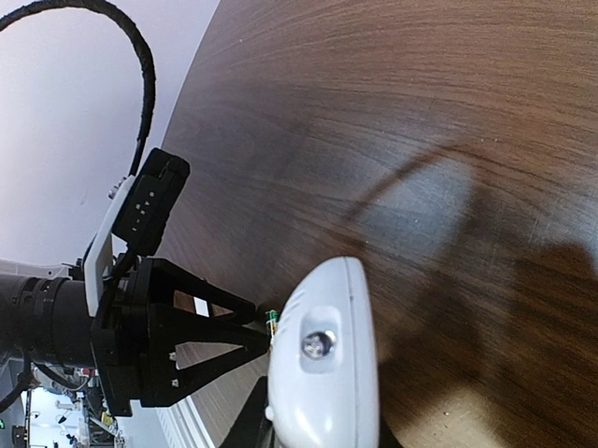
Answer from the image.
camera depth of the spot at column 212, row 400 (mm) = 261
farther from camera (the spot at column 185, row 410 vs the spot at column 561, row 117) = spot at column 185, row 410
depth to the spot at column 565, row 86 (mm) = 90
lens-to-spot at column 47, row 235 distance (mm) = 569
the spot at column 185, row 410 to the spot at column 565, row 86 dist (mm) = 427
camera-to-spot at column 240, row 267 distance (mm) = 255
